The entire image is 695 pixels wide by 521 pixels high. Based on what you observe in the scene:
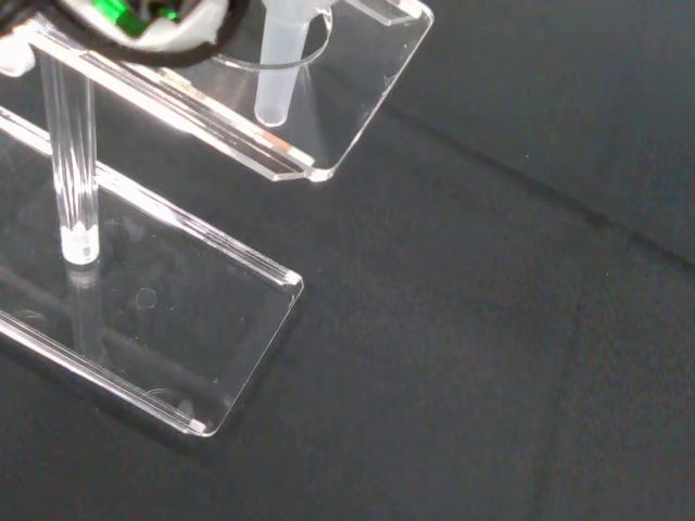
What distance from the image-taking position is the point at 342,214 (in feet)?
1.266

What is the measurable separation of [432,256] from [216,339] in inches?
5.43

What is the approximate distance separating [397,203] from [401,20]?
0.712 feet

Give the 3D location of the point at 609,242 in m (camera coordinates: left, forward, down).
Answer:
(-0.171, 0.441, -0.013)

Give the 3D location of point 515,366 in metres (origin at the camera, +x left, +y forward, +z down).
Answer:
(-0.091, 0.370, 0.058)

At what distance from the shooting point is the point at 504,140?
0.460m

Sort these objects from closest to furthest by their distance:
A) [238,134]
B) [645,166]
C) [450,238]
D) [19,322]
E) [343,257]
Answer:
[238,134] → [19,322] → [343,257] → [450,238] → [645,166]

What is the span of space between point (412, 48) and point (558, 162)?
0.310 metres

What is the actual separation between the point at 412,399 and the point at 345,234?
0.101 metres

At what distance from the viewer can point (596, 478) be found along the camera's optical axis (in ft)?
1.150

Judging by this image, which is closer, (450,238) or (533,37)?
(450,238)

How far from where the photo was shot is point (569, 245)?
0.429 meters

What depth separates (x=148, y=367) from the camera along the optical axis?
307 millimetres

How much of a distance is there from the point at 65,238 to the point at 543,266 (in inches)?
10.73

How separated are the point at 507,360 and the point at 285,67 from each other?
0.830ft

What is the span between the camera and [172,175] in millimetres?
363

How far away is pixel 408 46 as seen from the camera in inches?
7.25

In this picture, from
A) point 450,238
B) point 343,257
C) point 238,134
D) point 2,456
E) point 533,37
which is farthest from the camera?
point 533,37

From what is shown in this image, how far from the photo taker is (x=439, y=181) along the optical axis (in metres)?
0.422

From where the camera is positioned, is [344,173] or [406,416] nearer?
[406,416]

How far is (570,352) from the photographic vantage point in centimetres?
38.6

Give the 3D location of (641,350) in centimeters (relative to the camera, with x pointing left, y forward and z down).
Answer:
(-17.5, 40.3, 5.3)

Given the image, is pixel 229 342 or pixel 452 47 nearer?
pixel 229 342
